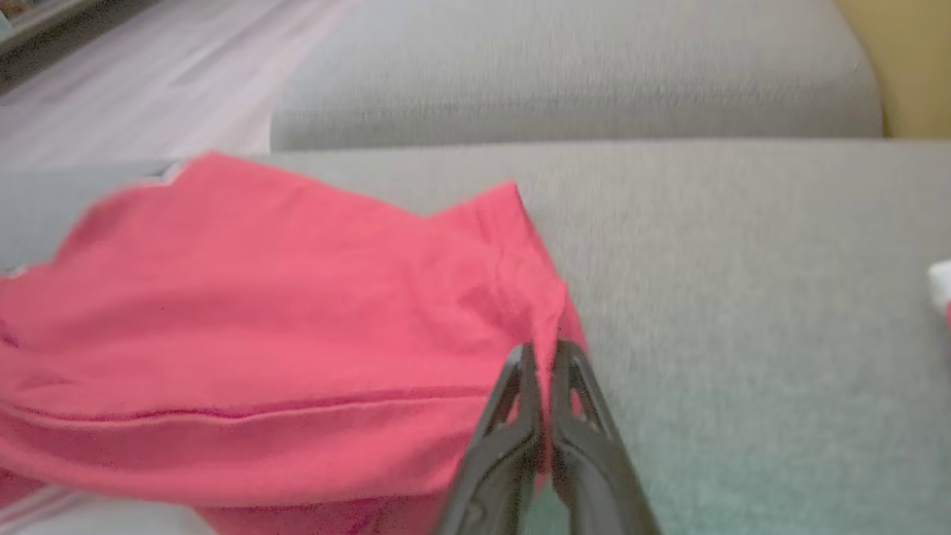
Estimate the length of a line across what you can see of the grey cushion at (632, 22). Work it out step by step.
True size ≈ 48.0 cm
Endpoints: (336, 30), (841, 18)
Apparent size = √((841 − 336)² + (30 − 18)²) = 505 px
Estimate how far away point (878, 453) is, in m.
0.14
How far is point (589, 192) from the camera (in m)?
0.24
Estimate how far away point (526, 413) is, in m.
0.09
